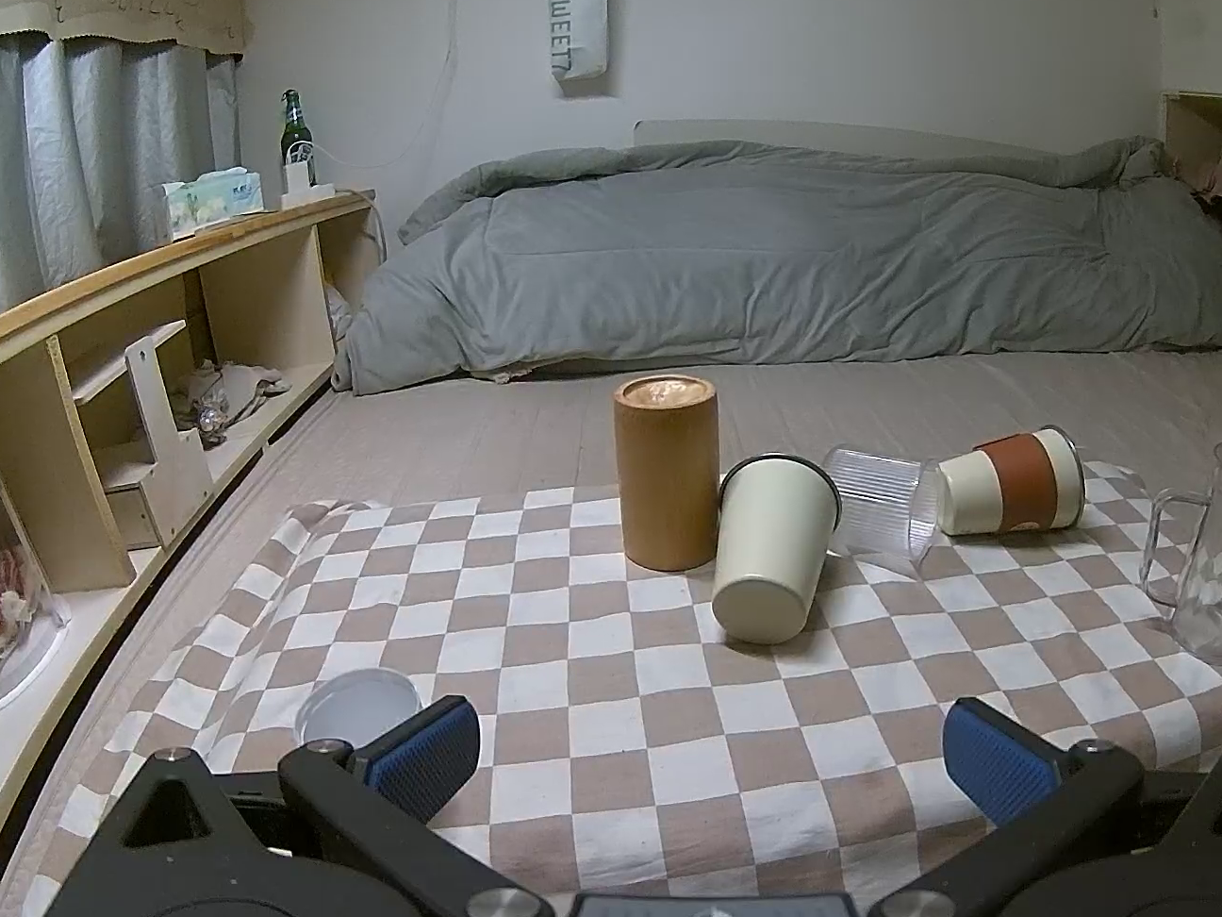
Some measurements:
Q: Given the checkered cloth and the wooden cylinder, return the one closer to the camera.
A: The checkered cloth.
Q: The small white cup at (778,520): how wide, in cm?
A: 6 centimetres.
Q: Confirm or deny: the wooden cylinder is wider than 2.6 centimetres.
A: Yep.
Q: Which is further into the scene, the small white cup at (778,520) or the grey duvet?
A: The grey duvet.
Q: Let me know the length of the wooden cylinder. Answer in cm.
A: 13 centimetres.
